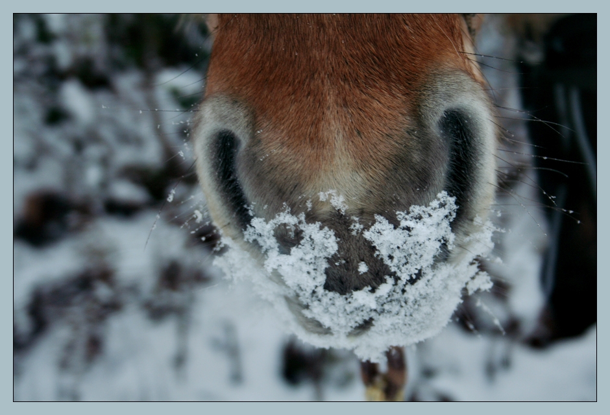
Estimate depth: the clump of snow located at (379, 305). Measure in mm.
Approximately 217 millimeters.
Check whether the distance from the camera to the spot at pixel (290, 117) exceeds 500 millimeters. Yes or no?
no
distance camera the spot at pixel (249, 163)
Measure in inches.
The spot at pixel (249, 163) sits about 8.3 inches away.
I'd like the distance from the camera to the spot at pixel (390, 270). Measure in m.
Around 0.211 meters.
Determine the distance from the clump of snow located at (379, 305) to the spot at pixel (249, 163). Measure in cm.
It comes to 7.9 centimeters.
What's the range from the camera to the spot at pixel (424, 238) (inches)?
About 8.4 inches.
